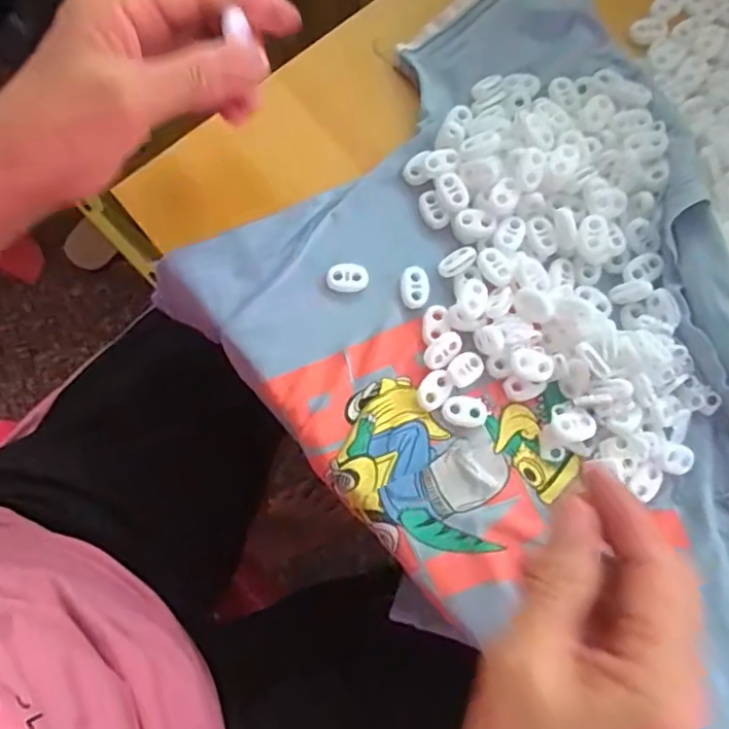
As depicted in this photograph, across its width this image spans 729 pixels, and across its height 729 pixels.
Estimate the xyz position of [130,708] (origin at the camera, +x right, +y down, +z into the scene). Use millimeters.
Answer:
(-118, 174, 306)

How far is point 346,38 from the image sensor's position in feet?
1.202

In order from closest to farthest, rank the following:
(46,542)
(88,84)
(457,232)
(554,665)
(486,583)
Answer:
1. (554,665)
2. (88,84)
3. (486,583)
4. (457,232)
5. (46,542)

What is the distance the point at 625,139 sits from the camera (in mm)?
328

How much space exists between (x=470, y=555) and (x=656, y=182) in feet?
0.720

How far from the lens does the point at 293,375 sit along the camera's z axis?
32.2 centimetres

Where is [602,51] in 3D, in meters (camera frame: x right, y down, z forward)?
(0.139, -0.182, 0.353)

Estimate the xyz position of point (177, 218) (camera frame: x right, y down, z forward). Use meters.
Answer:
(-0.119, -0.093, 0.387)

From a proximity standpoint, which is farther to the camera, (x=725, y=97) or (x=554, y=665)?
(x=725, y=97)

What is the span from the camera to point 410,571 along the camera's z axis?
0.303 metres

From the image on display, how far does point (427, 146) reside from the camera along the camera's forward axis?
0.346 meters

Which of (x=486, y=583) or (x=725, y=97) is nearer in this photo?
(x=486, y=583)

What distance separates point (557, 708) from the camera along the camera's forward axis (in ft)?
0.643

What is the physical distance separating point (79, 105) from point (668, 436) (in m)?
0.312

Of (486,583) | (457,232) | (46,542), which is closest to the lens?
(486,583)

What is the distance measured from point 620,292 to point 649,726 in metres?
0.204

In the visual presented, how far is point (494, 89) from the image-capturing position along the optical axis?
1.143 feet

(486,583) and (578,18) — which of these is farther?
(578,18)

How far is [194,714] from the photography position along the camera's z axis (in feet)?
1.141

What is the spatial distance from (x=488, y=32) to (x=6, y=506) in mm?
431

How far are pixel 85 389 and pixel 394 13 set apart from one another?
0.328m

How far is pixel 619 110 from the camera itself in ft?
1.089

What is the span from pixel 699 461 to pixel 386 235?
0.657ft
